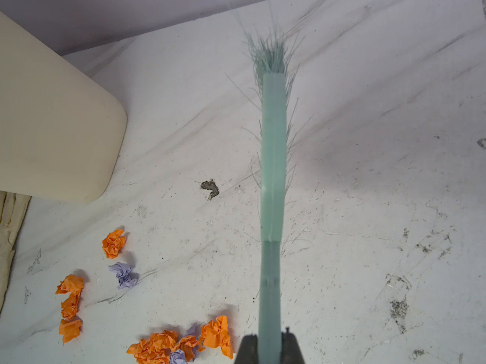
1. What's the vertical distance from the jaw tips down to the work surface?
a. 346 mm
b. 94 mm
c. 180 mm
c
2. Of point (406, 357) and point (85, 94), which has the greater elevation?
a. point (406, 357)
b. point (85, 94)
b
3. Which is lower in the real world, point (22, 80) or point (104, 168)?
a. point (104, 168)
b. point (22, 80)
a
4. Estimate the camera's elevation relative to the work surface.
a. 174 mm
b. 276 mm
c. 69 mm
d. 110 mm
b
